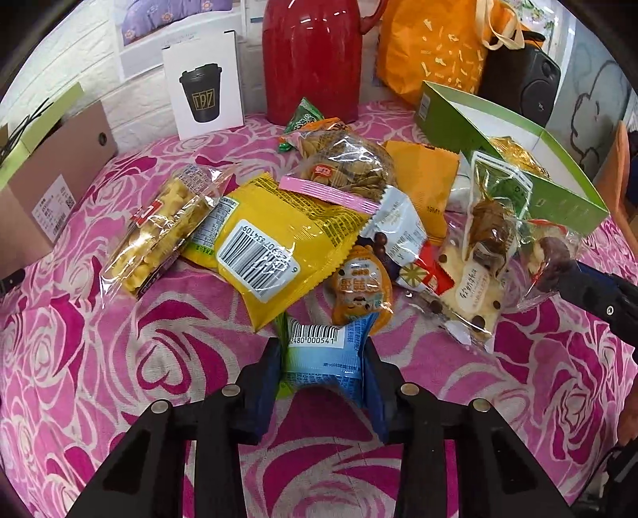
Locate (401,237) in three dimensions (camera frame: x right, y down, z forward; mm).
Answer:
(42, -22, 122)

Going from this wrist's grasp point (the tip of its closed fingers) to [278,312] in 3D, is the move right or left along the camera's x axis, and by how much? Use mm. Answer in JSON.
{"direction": "left", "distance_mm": 20}

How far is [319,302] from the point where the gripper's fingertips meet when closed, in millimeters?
24

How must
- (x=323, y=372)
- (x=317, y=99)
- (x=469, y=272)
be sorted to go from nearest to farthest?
(x=323, y=372), (x=469, y=272), (x=317, y=99)

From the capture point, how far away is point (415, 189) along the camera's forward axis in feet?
0.495

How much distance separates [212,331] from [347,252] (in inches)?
3.52

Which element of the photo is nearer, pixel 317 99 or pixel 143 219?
pixel 143 219

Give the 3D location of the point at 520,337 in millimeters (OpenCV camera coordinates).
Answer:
(144, 42, 129)

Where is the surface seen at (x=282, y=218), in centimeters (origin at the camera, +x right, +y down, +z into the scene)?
(-2.0, -3.2, 12.6)

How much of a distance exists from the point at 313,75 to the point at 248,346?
0.302 metres

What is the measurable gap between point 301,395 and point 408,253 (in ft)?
0.302

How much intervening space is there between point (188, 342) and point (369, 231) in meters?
0.121

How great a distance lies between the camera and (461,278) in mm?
139

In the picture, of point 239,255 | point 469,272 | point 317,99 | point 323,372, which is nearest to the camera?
point 323,372

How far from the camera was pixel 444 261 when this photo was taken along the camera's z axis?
0.146 metres

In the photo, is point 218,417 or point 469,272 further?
point 469,272

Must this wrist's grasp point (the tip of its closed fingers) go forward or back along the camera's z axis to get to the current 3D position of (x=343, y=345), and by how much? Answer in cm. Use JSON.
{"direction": "back", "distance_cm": 2.5}

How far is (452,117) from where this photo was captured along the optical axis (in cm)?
19.5

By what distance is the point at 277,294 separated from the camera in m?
0.117

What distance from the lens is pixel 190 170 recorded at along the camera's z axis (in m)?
0.125

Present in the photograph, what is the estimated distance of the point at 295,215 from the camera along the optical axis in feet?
0.416

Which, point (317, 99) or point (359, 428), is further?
point (317, 99)

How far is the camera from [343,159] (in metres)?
0.133

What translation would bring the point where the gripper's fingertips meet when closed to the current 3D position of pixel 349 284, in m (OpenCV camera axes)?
(0.016, -0.032, -0.001)

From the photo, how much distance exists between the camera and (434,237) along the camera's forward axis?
16.3 centimetres

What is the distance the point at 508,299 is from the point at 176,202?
234 millimetres

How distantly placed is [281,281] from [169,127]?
413 millimetres
